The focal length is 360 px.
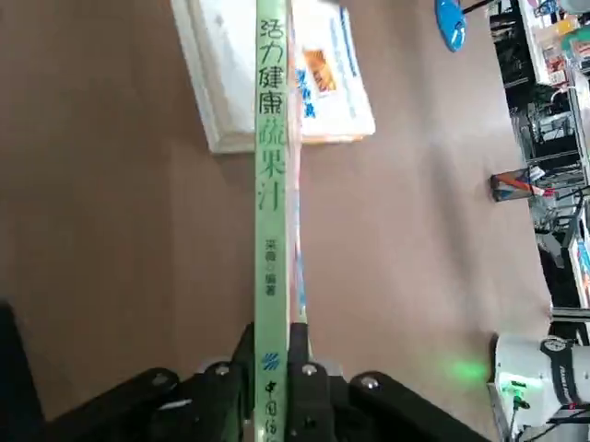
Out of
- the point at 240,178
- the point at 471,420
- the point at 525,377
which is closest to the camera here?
the point at 240,178

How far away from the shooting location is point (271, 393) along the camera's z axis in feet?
0.370

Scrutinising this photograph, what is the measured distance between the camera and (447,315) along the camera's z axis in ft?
2.216

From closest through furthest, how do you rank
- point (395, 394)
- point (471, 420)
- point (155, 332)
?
point (395, 394) → point (155, 332) → point (471, 420)

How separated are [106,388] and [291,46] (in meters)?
0.257

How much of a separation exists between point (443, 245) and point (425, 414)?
0.672 m

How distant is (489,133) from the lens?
106.3 cm

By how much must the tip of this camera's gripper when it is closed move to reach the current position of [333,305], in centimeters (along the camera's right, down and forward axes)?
(5.4, 4.8, 28.8)

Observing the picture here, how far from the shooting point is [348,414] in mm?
100

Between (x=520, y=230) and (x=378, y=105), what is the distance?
0.848 metres

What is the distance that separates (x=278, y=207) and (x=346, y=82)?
1.229 feet

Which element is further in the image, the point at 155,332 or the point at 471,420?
the point at 471,420

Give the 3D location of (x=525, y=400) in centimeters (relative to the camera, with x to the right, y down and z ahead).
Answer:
(47.9, 36.5, 74.3)

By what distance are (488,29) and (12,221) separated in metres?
1.504

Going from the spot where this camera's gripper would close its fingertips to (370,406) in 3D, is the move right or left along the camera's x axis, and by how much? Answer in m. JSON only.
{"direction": "right", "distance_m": 0.028}

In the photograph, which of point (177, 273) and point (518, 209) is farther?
point (518, 209)

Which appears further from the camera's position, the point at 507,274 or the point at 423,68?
the point at 507,274

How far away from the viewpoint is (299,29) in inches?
15.81

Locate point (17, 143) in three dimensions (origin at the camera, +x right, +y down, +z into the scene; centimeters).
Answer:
(-18.9, -5.6, 23.9)

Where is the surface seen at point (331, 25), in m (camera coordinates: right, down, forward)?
(0.043, -0.251, 0.444)

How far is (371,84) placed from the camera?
594 millimetres

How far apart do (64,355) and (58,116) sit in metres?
0.170

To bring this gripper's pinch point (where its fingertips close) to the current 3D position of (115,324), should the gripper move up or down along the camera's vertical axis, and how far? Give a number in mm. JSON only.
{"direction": "down", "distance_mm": 23}

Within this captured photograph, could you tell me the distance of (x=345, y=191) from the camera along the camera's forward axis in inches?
19.53

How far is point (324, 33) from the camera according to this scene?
1.413 feet

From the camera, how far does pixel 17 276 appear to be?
22.9cm

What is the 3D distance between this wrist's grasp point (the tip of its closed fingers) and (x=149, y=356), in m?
0.172
